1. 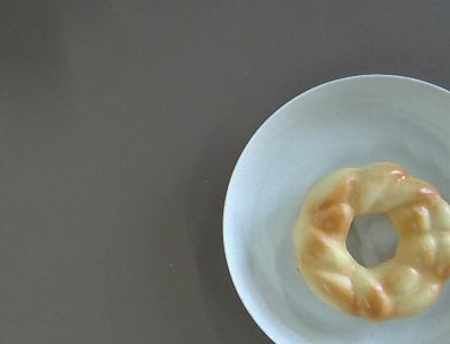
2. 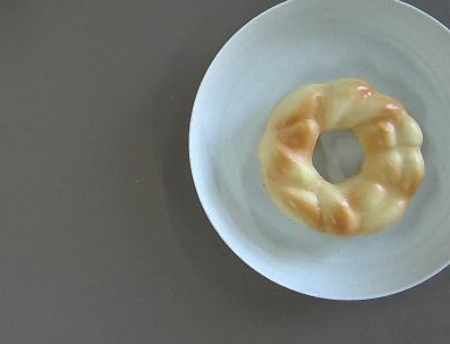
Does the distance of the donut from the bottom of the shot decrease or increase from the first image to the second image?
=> increase
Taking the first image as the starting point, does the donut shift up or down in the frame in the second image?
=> up
